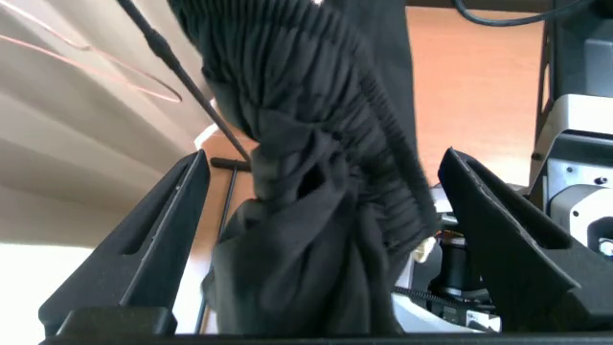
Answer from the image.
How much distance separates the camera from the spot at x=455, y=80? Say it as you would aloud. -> fifty-five inches
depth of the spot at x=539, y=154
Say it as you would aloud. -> sixteen inches
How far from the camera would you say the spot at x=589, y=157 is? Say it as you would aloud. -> fifteen inches
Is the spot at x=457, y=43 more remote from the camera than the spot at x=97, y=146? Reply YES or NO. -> YES
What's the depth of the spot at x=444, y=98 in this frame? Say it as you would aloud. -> fifty-four inches
